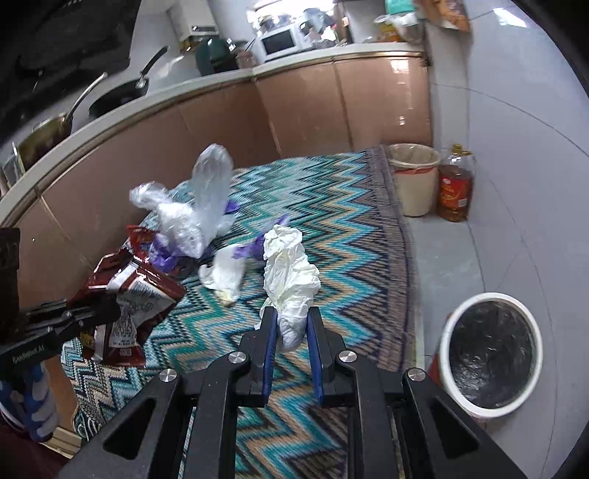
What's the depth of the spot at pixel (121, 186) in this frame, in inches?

19.7 in

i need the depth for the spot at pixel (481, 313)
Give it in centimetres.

33.8 cm

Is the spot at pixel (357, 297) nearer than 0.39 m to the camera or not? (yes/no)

Yes

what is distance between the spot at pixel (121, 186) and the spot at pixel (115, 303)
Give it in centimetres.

58.5 cm

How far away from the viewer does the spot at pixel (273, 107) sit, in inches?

42.2 in

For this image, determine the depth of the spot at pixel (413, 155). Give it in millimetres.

884 mm

